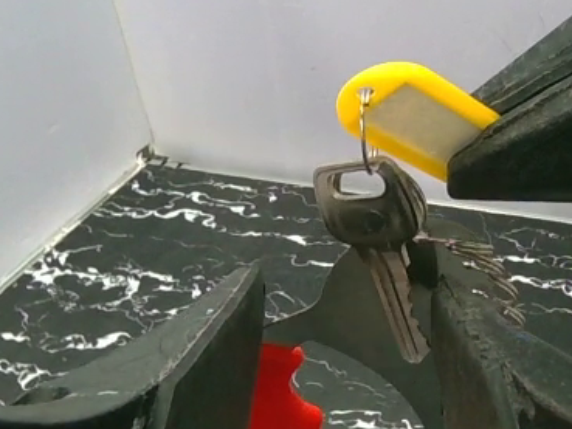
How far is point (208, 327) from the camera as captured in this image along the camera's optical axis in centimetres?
10.5

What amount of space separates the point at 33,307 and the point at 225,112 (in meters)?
0.364

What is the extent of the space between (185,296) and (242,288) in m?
0.567

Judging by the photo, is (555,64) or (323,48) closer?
(555,64)

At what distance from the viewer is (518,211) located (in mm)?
726

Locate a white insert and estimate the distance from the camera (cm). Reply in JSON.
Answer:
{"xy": [413, 120], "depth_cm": 12.2}

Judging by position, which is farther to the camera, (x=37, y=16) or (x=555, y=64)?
(x=37, y=16)

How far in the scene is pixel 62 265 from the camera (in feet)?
2.499

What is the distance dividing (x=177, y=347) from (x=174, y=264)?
64.9 centimetres

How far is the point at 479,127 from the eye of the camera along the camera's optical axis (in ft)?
0.404

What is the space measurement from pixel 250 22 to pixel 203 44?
0.282 ft

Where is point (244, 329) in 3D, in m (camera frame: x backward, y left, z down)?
(-0.128, 0.008, 0.024)

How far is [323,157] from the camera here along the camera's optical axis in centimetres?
85.3

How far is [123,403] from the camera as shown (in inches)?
2.73

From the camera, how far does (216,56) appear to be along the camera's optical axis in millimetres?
835

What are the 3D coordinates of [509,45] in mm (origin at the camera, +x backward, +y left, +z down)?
(-644, -245, -186)

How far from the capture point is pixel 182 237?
2.538 feet

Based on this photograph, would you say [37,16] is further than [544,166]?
Yes

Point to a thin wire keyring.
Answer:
[366,151]
